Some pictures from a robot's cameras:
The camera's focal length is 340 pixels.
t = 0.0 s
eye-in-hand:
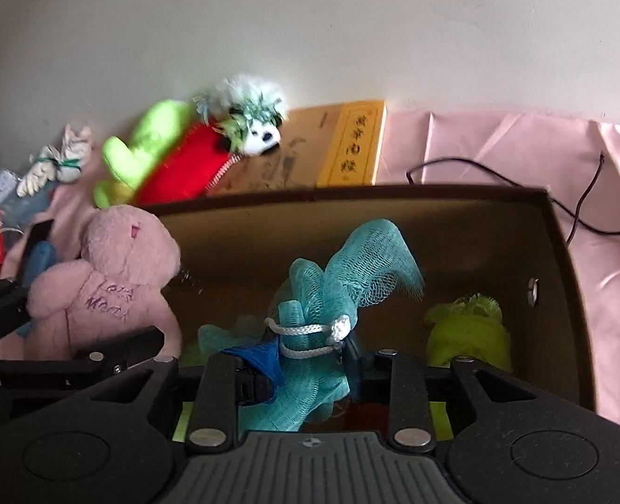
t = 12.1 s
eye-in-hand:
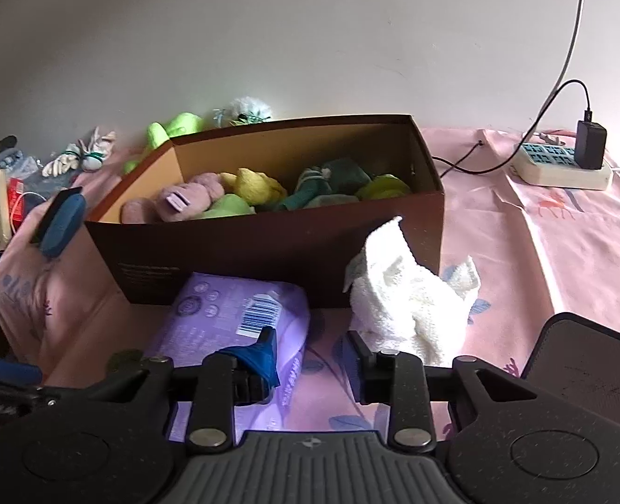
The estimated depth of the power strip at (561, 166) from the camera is 403mm.
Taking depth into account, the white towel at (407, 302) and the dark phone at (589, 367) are 129mm apart.
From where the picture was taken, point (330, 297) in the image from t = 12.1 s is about 297mm away.
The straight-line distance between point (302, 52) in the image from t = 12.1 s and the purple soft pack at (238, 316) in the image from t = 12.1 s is 549mm.
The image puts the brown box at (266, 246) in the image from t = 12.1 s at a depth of 255mm.
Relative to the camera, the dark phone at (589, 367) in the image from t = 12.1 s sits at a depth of 114mm.
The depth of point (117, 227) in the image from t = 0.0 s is 174mm.
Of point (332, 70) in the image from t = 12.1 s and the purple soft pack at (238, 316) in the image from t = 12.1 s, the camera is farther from point (332, 70) in the image from t = 12.1 s.
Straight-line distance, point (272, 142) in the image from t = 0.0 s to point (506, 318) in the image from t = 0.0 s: 322mm.
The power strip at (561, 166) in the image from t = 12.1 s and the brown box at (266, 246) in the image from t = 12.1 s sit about 443mm from each other.
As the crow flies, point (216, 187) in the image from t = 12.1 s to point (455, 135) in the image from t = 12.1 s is 457mm.
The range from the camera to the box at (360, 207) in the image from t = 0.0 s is 202mm.
